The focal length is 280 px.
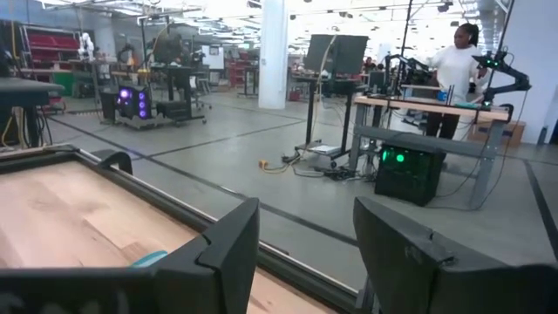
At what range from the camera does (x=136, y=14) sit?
4.909m

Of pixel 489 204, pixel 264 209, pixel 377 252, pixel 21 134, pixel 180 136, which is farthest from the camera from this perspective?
pixel 180 136

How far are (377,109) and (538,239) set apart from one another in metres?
1.673

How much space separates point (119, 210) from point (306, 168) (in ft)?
8.938

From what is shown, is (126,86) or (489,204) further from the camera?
(126,86)

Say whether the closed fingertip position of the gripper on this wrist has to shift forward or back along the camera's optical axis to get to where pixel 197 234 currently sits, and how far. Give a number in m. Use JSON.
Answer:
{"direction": "forward", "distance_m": 0.317}

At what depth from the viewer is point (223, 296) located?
0.062 metres

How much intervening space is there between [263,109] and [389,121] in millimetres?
3441

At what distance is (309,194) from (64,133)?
3571 mm

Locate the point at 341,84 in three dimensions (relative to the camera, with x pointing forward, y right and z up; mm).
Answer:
(2982, 648, 779)

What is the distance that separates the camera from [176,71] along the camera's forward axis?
4564 millimetres

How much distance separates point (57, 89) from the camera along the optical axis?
100.8 cm

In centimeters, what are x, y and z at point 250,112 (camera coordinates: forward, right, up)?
(579.4, -59.6, 93.9)

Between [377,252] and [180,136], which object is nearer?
[377,252]

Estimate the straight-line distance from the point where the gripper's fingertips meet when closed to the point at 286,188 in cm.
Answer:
252.1

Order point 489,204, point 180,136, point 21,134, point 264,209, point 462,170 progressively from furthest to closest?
point 180,136, point 462,170, point 489,204, point 264,209, point 21,134

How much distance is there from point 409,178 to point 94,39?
5531 millimetres

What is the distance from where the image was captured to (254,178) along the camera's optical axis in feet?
9.171

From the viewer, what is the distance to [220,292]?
6.0 cm

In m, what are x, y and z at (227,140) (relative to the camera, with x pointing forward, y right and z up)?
(3.995, -0.742, 0.243)

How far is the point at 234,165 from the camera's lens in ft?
10.171

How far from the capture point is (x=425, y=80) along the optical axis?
2657mm

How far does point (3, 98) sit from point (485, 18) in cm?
486.0

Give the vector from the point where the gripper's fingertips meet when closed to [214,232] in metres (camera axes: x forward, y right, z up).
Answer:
(-0.034, -0.028, -0.001)

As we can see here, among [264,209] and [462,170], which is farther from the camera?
[462,170]

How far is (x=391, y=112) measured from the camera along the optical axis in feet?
9.836

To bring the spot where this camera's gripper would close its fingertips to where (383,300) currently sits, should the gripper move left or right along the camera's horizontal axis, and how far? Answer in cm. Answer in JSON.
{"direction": "right", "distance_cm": 2.0}
